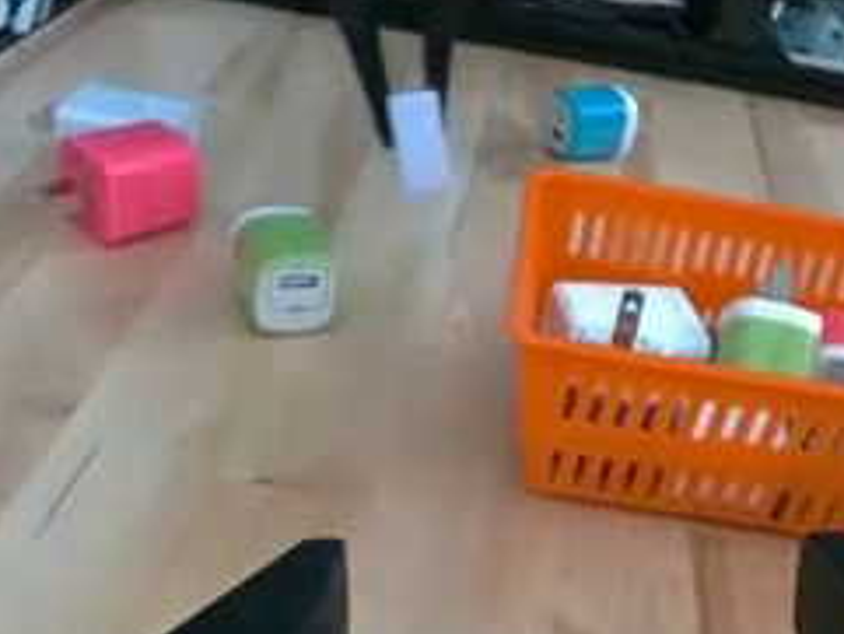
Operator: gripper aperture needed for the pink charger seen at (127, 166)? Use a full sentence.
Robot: From the image, the width of the pink charger seen at (127, 166) is estimated at 1.7 in.
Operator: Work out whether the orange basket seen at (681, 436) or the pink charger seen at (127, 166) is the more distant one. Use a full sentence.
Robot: Checking the orange basket seen at (681, 436) against the pink charger seen at (127, 166), the farther from the camera turns out to be the pink charger.
